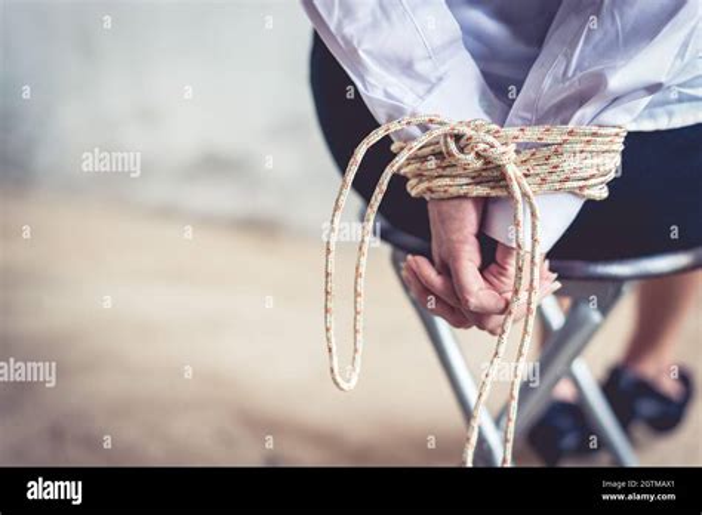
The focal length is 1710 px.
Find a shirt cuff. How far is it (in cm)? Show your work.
Position in the image: (458, 98)
Edges: (393, 135), (486, 86)
Span in pixels = sqrt((486 - 393)^2 + (135 - 86)^2) = 105 px
Physical span ≈ 8.7 cm
Depth = focal length * physical span / span in pixels = 1710 * 8.7 / 105 = 141.7 cm
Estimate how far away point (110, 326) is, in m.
2.596
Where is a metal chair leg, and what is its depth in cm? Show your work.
Position in the image: (458, 378)
Edges: (397, 250), (498, 463)
Span in pixels = sqrt((498 - 397)^2 + (463 - 250)^2) = 236 px
Physical span ≈ 23.1 cm
Depth = focal length * physical span / span in pixels = 1710 * 23.1 / 236 = 167.4 cm
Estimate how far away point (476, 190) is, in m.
1.384
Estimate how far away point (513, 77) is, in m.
1.465
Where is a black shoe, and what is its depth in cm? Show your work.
Position in the image: (646, 400)
Edges: (603, 389), (686, 410)
Span in pixels = sqrt((686 - 603)^2 + (410 - 389)^2) = 86 px
Physical span ≈ 10.9 cm
Depth = focal length * physical span / span in pixels = 1710 * 10.9 / 86 = 216.7 cm
